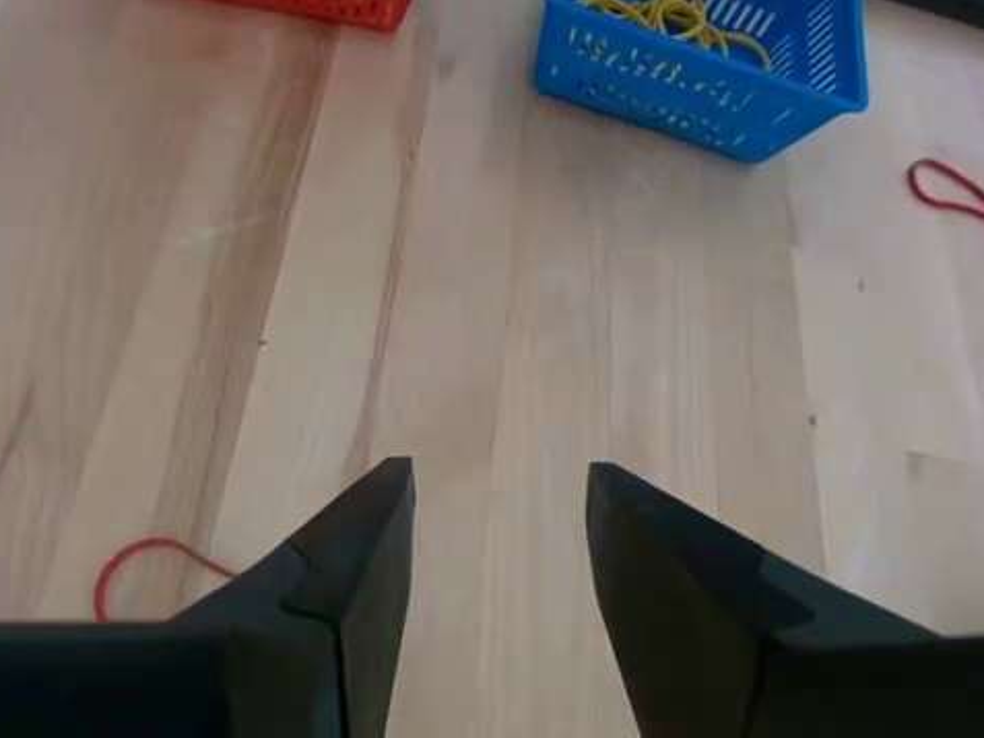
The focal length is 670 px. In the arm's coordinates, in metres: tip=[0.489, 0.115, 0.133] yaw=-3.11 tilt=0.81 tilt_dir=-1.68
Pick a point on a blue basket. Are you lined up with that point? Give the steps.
Blue basket: at (694, 91)
Going straight down, the gripper lands at: (414, 592)
Offset right in the picture ~ 0.117 m
Offset up in the picture ~ 0.214 m
Picture right, in the arm's axes = (cos(yaw), sin(yaw)) = (cos(-3.11), sin(-3.11)) = (-1.000, -0.032)
Picture up, in the arm's axes = (-sin(yaw), cos(yaw)) = (0.032, -1.000)
Move = offset right * picture right + offset up * picture up = 0.117 * (-1.000, -0.032) + 0.214 * (0.032, -1.000) = (-0.110, -0.218) m
Goal = tip + move = (0.489, 0.115) + (-0.110, -0.218) = (0.379, -0.103) m
Length of the move = sqrt((-0.110)**2 + (-0.218)**2) = 0.244 m
Lined up (within 0.02 m)? 0.244 >= 0.02, so no
